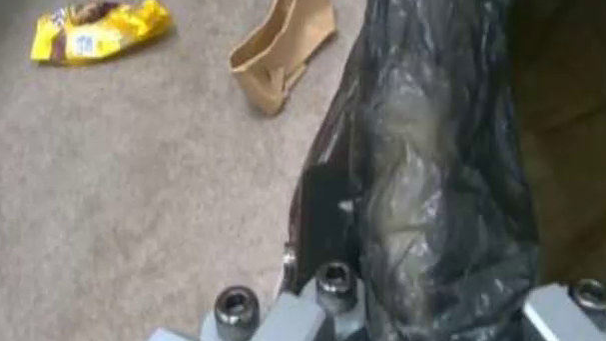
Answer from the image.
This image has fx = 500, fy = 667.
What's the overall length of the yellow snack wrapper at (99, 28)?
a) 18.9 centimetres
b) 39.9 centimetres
a) 18.9 centimetres
